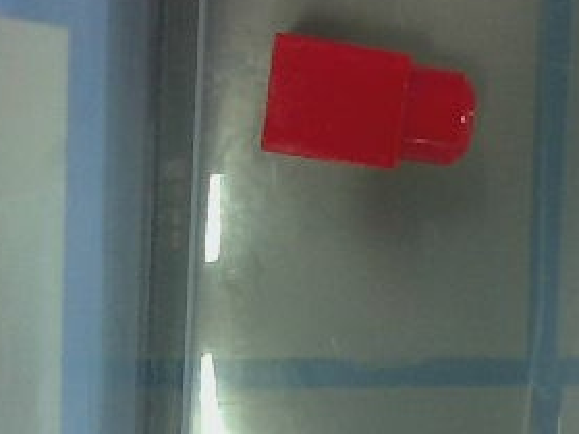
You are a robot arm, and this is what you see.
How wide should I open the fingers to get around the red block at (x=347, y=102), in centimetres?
Just about 2.9 centimetres.
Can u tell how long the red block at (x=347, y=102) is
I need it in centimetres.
5.5 centimetres, roughly.
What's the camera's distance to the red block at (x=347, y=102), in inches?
Maybe 9.9 inches.
